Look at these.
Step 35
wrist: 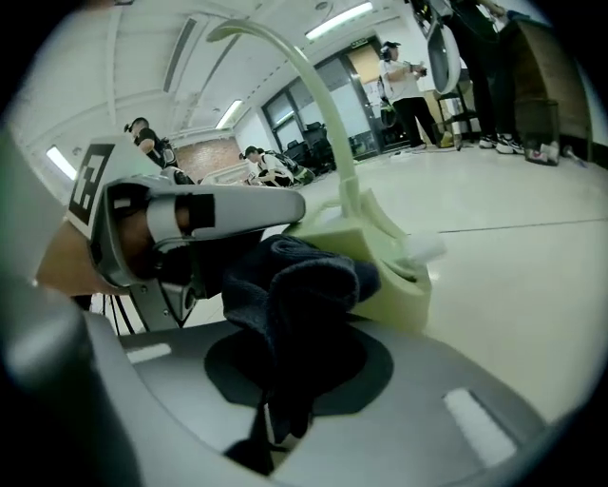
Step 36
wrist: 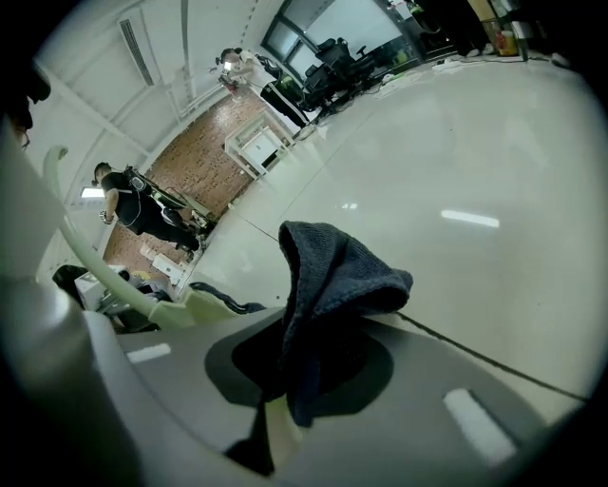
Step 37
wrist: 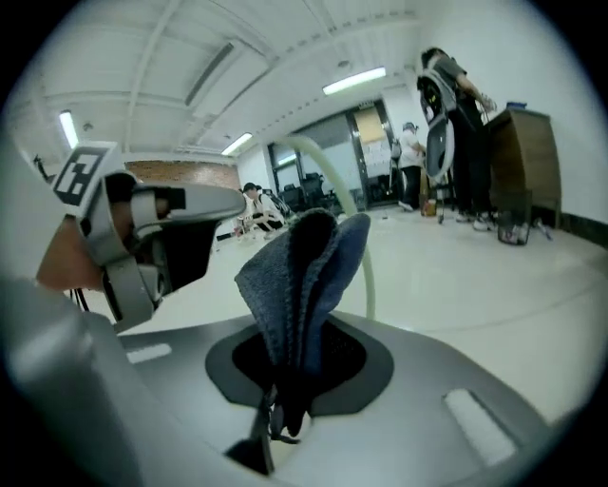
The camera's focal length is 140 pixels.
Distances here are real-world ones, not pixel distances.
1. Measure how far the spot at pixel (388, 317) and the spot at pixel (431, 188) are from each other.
Just about 2.7 metres.
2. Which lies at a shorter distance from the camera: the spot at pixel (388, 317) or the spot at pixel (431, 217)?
Closer: the spot at pixel (388, 317)
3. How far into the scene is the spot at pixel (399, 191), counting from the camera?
It's 2.8 metres away.
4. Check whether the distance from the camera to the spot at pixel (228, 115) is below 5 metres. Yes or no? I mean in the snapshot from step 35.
Yes
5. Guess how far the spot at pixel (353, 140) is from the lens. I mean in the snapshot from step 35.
Close to 2.8 metres.
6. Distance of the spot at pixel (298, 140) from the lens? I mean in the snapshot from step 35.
It's 3.4 metres away.
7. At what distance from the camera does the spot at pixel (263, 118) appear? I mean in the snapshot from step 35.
About 3.3 metres from the camera.
